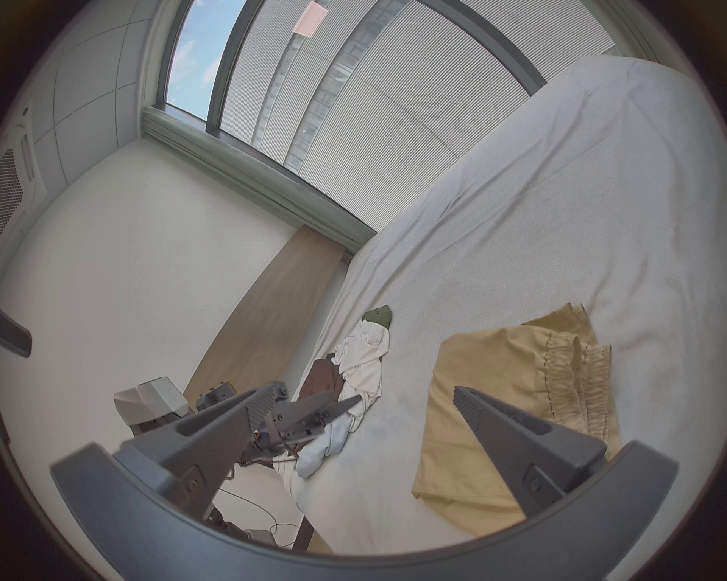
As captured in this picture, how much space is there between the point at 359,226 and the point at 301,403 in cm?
132.1

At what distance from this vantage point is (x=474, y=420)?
70mm

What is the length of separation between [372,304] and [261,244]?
0.949m

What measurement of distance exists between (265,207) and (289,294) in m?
0.749

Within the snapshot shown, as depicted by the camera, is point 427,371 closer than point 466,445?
No

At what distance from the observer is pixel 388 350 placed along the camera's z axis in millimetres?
487

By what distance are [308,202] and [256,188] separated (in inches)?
16.63

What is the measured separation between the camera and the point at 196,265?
928 mm

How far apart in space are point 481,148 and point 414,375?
926 mm

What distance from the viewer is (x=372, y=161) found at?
1.080m

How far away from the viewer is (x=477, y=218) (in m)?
0.449

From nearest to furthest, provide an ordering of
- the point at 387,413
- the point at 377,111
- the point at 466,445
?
1. the point at 466,445
2. the point at 387,413
3. the point at 377,111

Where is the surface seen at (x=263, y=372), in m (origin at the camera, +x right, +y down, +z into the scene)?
(-0.497, 0.406, 0.877)

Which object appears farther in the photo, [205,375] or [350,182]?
[350,182]

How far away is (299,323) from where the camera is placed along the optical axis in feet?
3.551

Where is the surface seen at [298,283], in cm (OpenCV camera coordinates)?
(-40.2, -4.9, 119.8)

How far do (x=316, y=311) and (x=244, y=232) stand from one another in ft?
2.433

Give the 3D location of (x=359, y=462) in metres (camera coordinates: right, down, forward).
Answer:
(-0.007, 0.358, 0.332)

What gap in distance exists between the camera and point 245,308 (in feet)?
3.198

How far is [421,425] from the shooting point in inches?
11.19

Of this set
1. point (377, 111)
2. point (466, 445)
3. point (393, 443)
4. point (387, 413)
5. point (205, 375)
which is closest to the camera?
point (466, 445)

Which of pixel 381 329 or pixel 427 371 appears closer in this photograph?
pixel 427 371

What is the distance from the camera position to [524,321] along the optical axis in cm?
23.1
